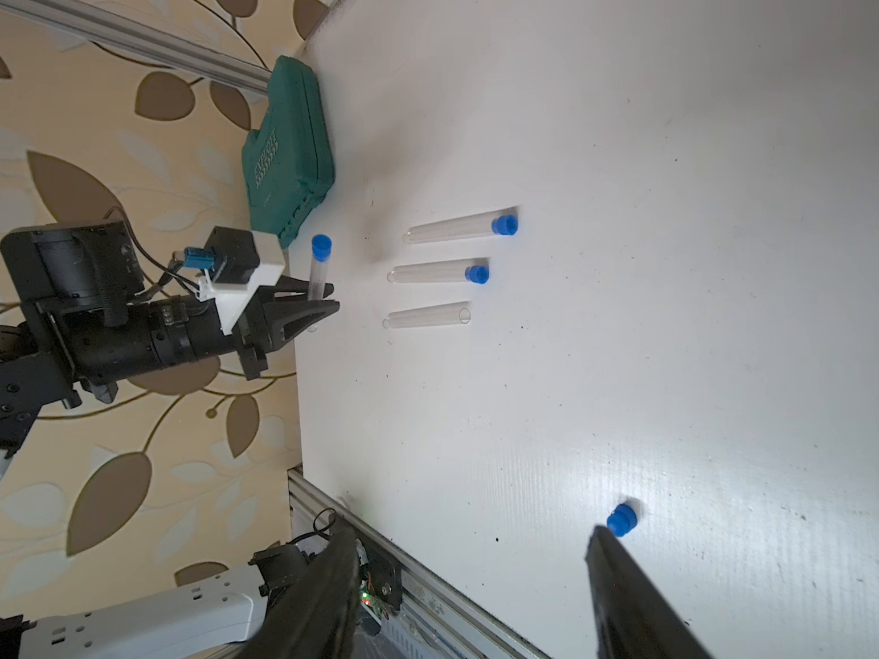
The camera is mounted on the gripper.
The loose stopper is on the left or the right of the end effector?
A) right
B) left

A)

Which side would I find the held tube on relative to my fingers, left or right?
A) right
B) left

B)

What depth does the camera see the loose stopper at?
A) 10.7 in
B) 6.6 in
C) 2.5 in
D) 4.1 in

A)

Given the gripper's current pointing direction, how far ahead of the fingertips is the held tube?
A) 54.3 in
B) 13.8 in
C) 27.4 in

B)

